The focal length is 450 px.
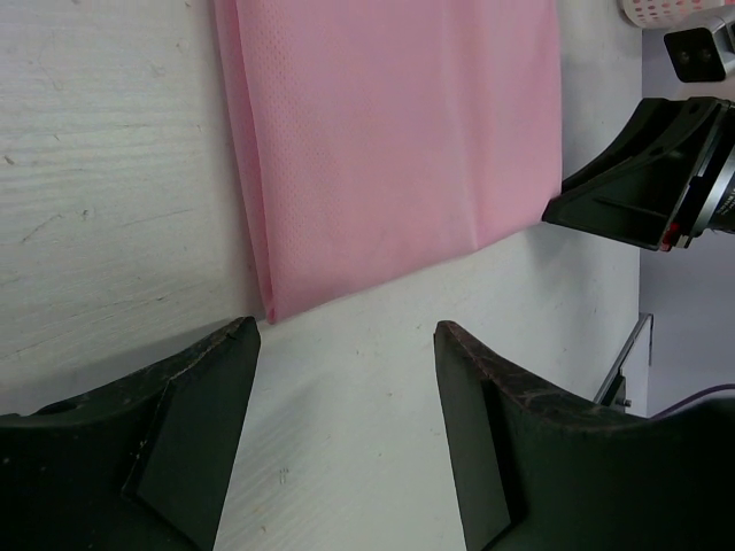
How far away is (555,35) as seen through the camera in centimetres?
29.2

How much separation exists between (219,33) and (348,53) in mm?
47

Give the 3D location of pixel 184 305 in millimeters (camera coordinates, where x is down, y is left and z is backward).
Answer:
(8, 53, -137)

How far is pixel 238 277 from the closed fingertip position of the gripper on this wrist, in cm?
3.9

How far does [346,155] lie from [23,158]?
3.77 inches

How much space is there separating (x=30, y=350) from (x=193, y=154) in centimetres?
6.8

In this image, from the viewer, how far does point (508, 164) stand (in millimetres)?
261

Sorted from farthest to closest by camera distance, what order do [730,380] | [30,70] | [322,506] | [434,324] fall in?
1. [730,380]
2. [434,324]
3. [322,506]
4. [30,70]

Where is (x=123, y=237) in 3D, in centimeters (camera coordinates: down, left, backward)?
(-1.2, 6.4, -12.2)

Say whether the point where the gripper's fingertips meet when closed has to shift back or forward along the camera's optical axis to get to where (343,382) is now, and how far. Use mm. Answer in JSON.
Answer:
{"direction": "forward", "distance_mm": 45}

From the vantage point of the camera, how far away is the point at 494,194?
0.831 ft

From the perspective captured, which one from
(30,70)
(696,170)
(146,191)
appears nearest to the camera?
(30,70)

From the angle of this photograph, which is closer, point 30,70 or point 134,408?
point 134,408

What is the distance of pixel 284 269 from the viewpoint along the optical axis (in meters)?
0.150

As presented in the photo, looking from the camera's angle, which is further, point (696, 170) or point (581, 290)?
point (581, 290)

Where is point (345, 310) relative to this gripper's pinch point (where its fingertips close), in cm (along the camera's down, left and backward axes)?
(-0.4, 0.0, -4.1)

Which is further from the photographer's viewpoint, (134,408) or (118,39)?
(118,39)

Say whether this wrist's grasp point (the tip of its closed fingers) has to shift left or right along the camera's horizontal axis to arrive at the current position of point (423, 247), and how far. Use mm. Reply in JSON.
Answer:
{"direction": "right", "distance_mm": 34}

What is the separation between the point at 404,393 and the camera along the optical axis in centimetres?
22.8

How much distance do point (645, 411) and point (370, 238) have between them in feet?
2.647

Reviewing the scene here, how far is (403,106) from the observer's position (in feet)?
0.612

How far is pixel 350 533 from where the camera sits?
0.205 m

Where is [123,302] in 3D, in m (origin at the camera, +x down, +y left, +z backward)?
(0.006, 0.065, -0.124)

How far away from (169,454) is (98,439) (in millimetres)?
26

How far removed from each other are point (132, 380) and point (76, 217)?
0.049 meters

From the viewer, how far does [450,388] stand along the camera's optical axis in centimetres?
12.4

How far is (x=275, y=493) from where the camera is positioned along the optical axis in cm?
16.9
